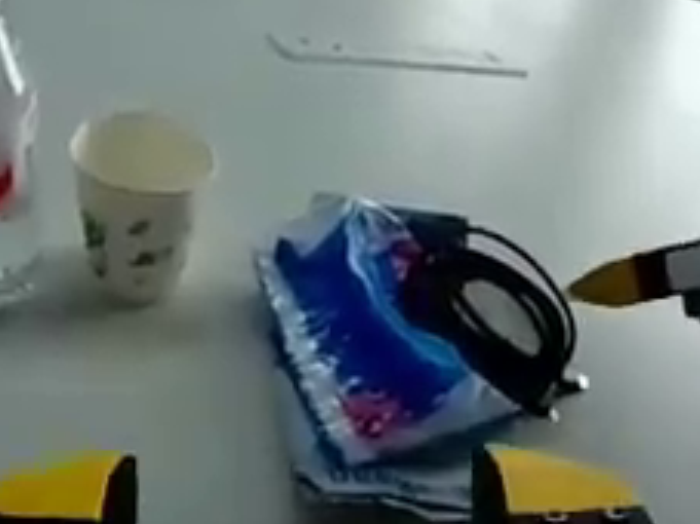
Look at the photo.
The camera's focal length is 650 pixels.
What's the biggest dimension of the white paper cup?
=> That's around 9.6 cm.
